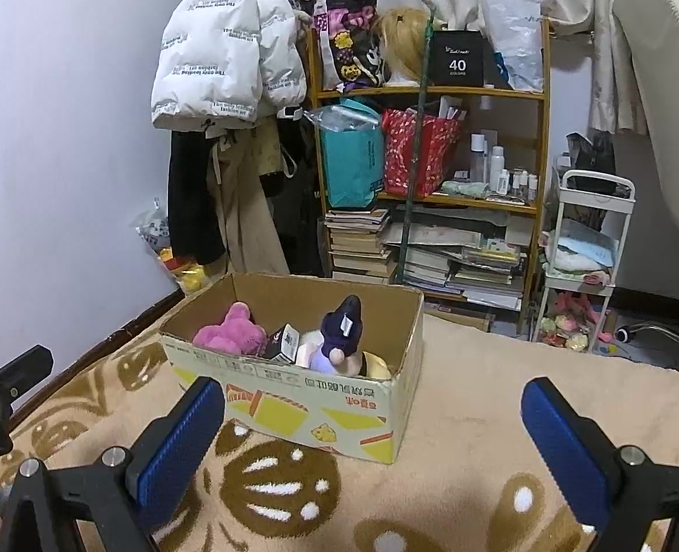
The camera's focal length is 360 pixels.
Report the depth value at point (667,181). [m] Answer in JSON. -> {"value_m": 0.602}
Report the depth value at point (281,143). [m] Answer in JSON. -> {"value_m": 1.130}
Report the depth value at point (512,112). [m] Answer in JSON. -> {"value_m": 0.989}
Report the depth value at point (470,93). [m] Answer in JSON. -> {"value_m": 0.811}
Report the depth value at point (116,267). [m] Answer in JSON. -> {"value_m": 1.117}
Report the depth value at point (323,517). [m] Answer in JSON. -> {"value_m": 0.257}
